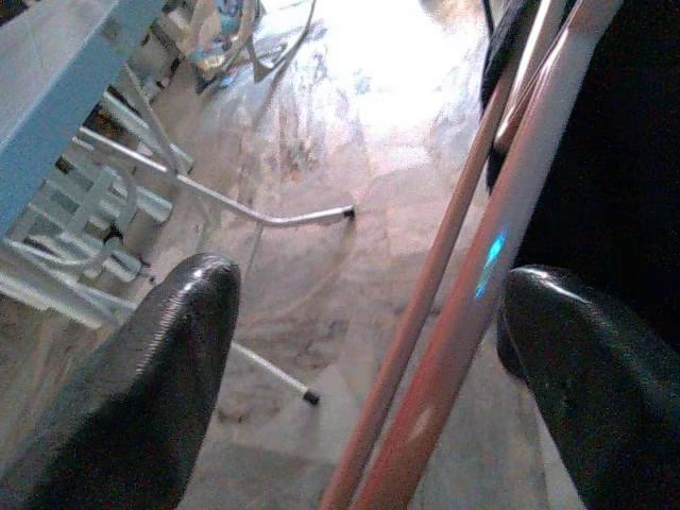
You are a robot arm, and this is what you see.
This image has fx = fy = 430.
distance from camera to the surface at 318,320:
102.2 centimetres
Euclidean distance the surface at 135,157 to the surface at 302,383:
61.1 centimetres
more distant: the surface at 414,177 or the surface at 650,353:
the surface at 414,177
